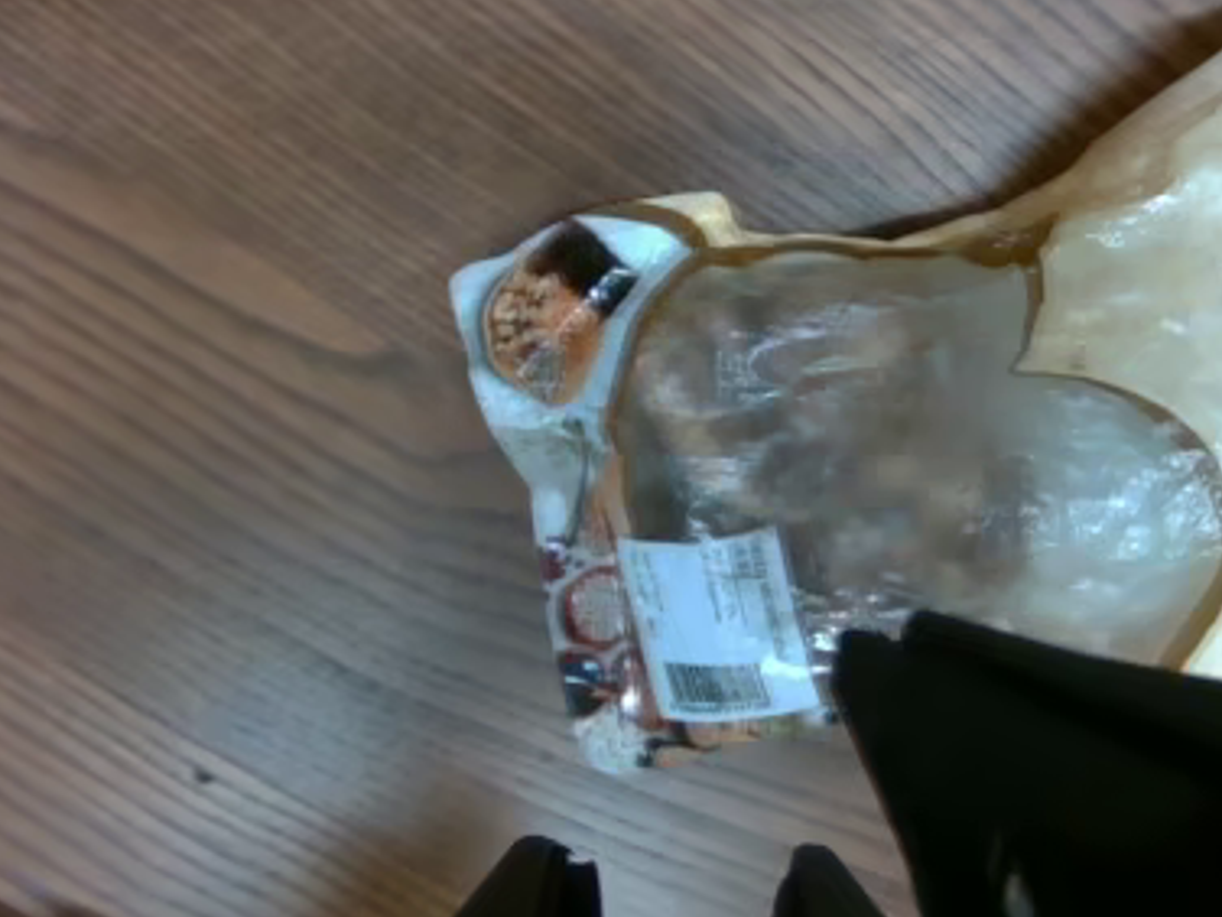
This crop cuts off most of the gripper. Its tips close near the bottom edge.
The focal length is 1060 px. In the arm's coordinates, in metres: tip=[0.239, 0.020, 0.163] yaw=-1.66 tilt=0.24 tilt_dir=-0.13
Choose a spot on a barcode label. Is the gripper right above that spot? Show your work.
Barcode label: at (710, 590)
Where the gripper would land: (665, 534)
Gap right in the picture ≈ 0.010 m
Gap up in the picture ≈ -0.012 m
Picture right, in the arm's axes = (cos(yaw), sin(yaw)) = (cos(-1.66), sin(-1.66)) = (-0.089, -0.996)
Picture up, in the arm's axes = (-sin(yaw), cos(yaw)) = (0.996, -0.089)
Move = gap right · picture right + gap up · picture up = 0.010 · (-0.089, -0.996) + (-0.012) · (0.996, -0.089) = (-0.013, -0.009) m
New position = tip + move = (0.239, 0.020) + (-0.013, -0.009) = (0.226, 0.011) m
Distance to move = √((-0.013)² + (-0.009)²) = 0.016 m
Lined up (within 0.02 m)? 0.016 < 0.02, so yes
